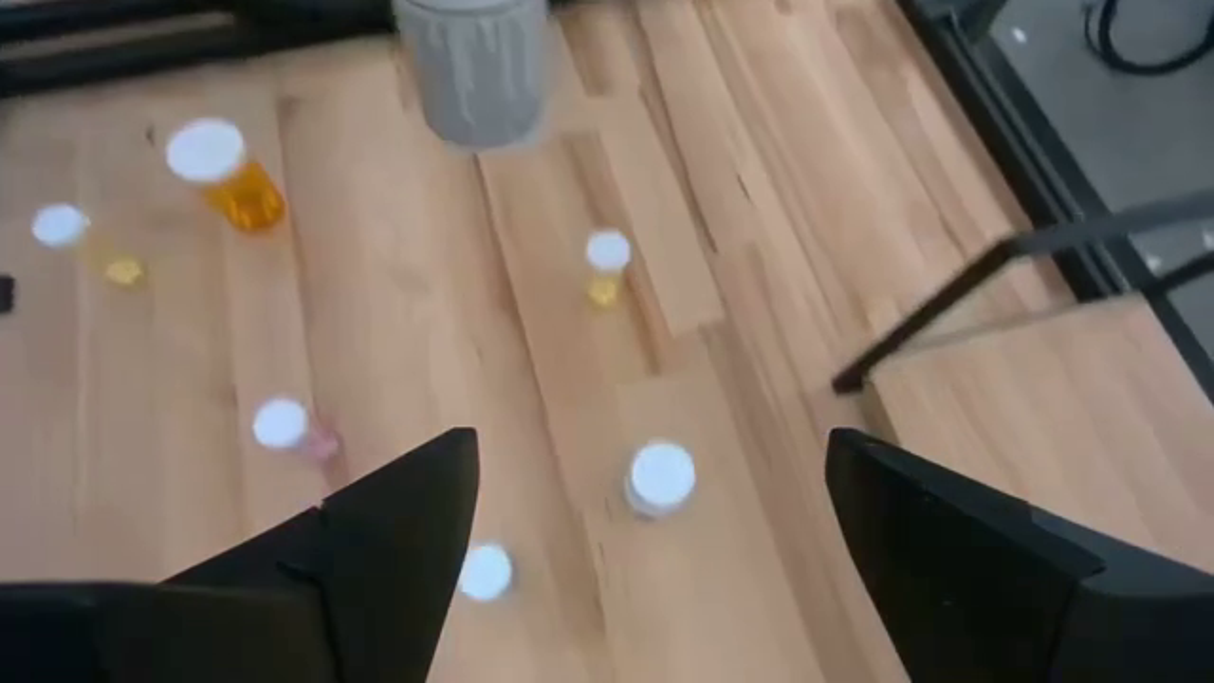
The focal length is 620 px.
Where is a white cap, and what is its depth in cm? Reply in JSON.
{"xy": [203, 152], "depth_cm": 36.9}
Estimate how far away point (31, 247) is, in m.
0.41
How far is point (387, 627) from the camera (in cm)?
7.2
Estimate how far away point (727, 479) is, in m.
0.38
